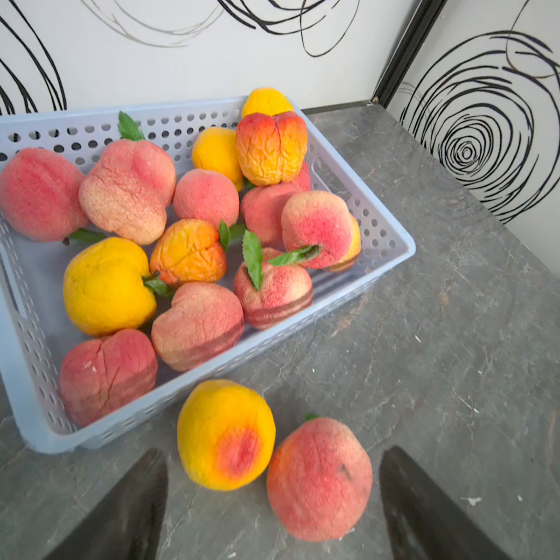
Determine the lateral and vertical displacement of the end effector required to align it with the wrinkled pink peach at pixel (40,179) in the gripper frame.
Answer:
Left by 187 mm, up by 43 mm.
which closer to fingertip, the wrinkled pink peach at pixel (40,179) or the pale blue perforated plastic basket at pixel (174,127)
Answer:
The wrinkled pink peach.
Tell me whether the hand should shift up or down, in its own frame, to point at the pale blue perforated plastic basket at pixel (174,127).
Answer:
Up.
